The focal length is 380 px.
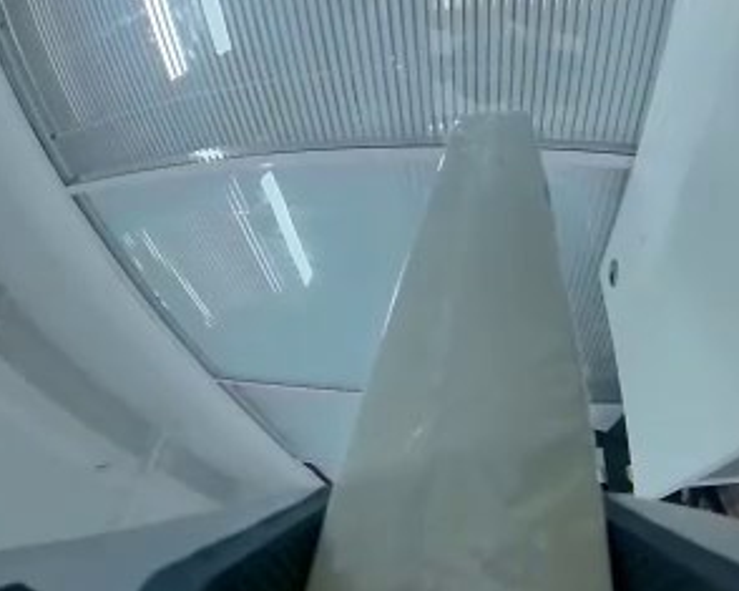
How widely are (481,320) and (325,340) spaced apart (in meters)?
1.316

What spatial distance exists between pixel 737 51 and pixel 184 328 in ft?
6.057

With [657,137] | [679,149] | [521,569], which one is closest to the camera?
[521,569]

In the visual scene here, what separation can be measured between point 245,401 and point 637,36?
2.187 m

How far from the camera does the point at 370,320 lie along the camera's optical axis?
126.0 cm

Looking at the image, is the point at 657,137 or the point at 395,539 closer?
the point at 395,539

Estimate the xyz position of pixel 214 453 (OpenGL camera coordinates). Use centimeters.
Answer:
(-128.9, -125.4, -299.5)

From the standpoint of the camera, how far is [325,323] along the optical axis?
1.331 m

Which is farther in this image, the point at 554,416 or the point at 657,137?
the point at 657,137

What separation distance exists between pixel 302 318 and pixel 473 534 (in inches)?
50.61

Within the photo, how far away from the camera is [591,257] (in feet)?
2.762

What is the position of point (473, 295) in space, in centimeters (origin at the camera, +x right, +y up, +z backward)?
(3.5, 0.0, -12.7)

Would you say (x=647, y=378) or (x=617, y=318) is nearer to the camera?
(x=647, y=378)

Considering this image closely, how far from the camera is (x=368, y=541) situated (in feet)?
0.284

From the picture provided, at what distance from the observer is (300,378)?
1692mm

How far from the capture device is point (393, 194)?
0.882 meters

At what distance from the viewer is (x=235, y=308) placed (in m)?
1.402

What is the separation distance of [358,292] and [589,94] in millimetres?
822

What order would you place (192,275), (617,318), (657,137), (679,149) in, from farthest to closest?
(192,275)
(617,318)
(657,137)
(679,149)

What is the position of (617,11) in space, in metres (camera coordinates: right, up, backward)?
(0.381, 0.487, -0.454)

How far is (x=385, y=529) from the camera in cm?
8.8

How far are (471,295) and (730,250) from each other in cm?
42.1

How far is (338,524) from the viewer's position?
92 mm
